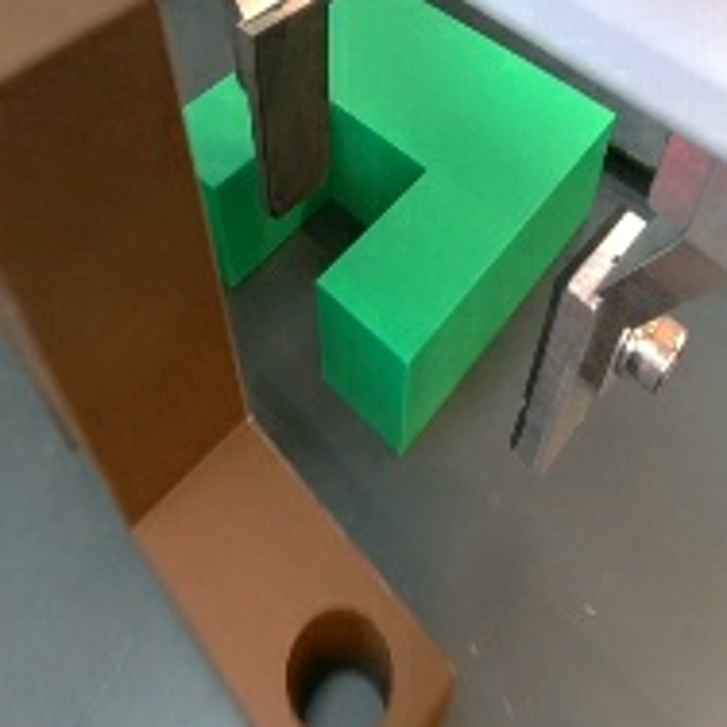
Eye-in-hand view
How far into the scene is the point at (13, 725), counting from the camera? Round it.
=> ~0.13 metres.
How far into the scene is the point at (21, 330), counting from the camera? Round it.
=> ~0.09 metres.
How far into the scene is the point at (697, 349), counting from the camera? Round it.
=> ~0.18 metres.
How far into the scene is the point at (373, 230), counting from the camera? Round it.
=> ~0.16 metres.
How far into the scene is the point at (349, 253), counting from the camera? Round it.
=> ~0.16 metres.
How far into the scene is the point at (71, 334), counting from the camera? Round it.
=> ~0.09 metres.
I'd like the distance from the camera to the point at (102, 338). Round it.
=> ~0.09 metres.
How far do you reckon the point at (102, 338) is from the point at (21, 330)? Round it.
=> ~0.01 metres.
